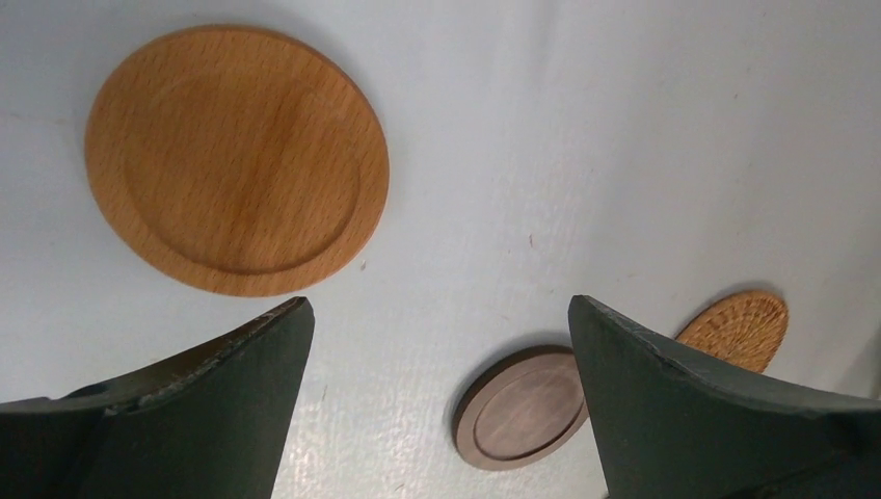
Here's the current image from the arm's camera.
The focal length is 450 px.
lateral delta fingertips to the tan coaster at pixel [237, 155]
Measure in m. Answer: left 0.064 m
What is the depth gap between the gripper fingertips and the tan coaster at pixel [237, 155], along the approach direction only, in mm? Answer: 33 mm
